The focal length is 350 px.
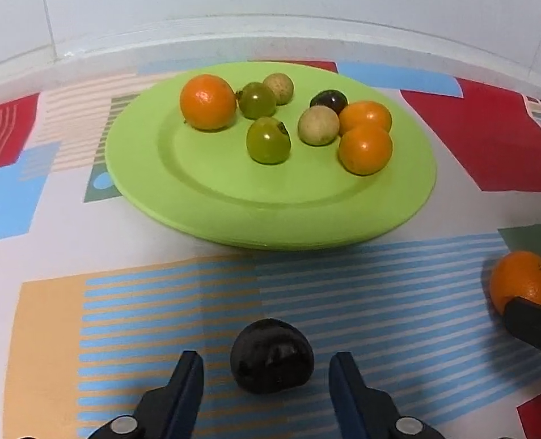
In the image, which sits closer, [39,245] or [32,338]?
[32,338]

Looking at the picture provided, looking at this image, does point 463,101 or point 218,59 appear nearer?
point 218,59

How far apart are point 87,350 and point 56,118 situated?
229 mm

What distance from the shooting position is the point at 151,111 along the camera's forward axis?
23.8 cm

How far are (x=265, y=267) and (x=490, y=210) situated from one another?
0.563ft

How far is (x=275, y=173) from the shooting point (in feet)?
0.693

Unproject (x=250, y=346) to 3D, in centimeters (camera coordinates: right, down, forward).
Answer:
(-0.7, 4.4, 11.6)

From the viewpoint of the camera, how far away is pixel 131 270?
16.1cm

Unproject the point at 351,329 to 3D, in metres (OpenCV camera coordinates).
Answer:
(0.037, 0.049, 0.147)

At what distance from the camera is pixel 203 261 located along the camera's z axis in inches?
6.59

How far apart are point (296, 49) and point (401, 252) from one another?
0.235m

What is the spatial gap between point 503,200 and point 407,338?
16.0cm

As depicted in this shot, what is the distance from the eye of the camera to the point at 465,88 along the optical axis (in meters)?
0.344

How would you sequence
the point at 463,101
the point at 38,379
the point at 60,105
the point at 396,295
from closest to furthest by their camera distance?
the point at 38,379 < the point at 396,295 < the point at 60,105 < the point at 463,101

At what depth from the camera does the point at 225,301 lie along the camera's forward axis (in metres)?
0.153

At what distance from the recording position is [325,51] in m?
0.321

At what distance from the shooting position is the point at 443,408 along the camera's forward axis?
0.121 m

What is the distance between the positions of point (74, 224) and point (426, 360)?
20.1cm

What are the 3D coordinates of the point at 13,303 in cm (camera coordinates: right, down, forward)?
(-13.4, 3.9, 14.1)

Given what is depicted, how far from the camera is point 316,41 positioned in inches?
12.27

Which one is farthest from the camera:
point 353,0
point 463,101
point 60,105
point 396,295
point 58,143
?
point 463,101

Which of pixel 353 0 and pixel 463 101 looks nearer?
pixel 353 0

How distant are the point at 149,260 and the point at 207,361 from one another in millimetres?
61
